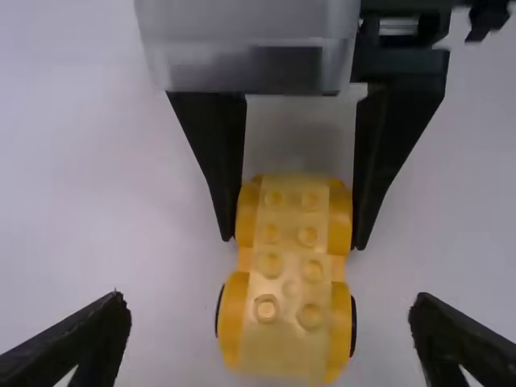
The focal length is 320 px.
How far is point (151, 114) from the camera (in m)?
0.220
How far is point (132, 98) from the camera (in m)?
0.228
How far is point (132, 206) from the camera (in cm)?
19.2
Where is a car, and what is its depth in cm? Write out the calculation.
Location: (290, 267)
Opposite edges: (227, 279), (343, 279)
Size in pixels = 343 − 227 = 116 px
Actual size ≈ 5.1 cm
Distance from the camera = focal length × actual size / size in pixels = 320 × 5.1 / 116 = 14.1 cm
